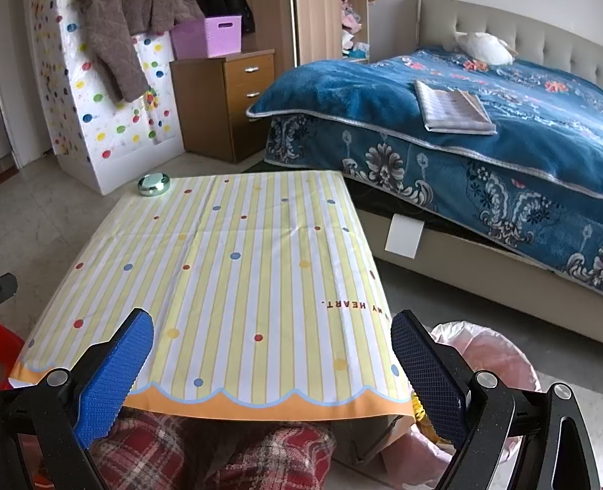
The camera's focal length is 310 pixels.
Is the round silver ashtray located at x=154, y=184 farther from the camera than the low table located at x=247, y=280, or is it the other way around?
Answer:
round silver ashtray
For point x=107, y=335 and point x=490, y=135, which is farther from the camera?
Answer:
point x=490, y=135
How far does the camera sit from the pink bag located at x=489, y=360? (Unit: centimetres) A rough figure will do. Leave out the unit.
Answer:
49
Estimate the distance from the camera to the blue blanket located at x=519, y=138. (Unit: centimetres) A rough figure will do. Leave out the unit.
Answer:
47
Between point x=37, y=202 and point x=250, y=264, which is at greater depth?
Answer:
point x=37, y=202
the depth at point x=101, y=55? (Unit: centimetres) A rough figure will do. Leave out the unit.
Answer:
98
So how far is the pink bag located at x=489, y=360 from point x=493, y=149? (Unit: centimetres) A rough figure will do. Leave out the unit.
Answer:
40
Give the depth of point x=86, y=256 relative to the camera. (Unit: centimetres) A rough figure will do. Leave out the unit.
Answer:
42
